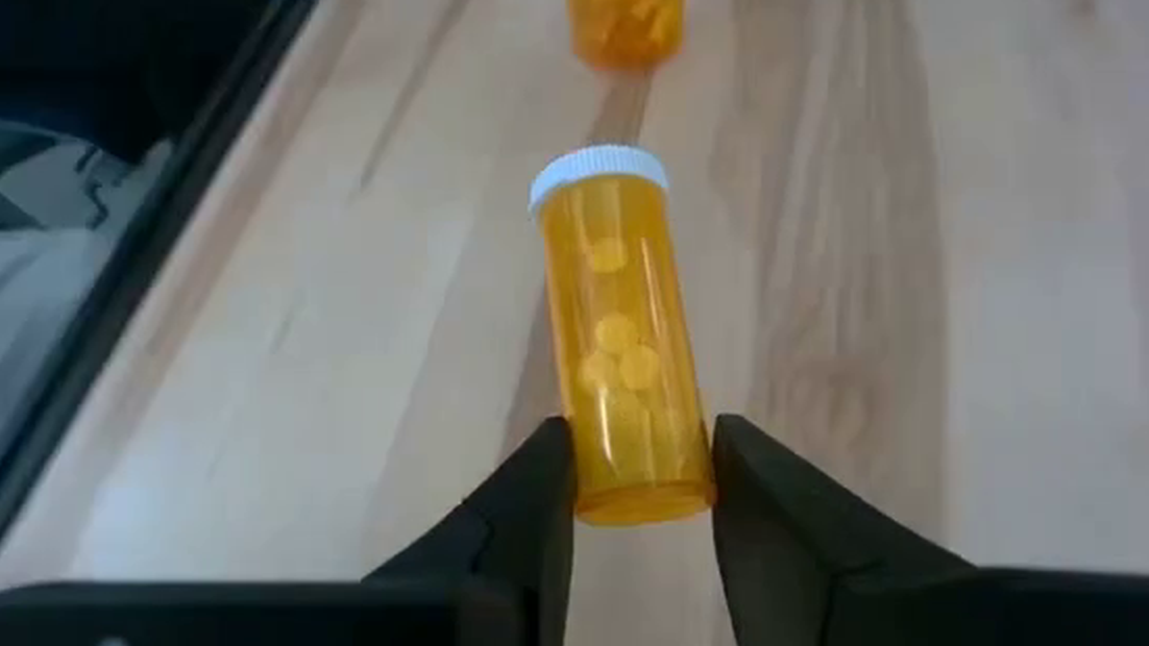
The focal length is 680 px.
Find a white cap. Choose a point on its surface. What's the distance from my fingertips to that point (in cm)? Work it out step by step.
Where the fingertips would meet: at (635, 447), depth ≈ 10.9 cm
White cap: at (609, 159), depth ≈ 12.1 cm
Ahead = object depth - fingertip depth = 12.1 - 10.9 = 1.2 cm
Right of the fingertips ≈ -0.3 cm
Down from the fingertips ≈ -5.0 cm
Total distance = √(ahead² + right² + down²) = √(1.2² + (-0.3)² + (-5.0)²) = 5.2 cm
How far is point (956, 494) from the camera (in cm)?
15.1
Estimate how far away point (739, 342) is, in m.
0.176
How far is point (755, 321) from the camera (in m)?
0.178
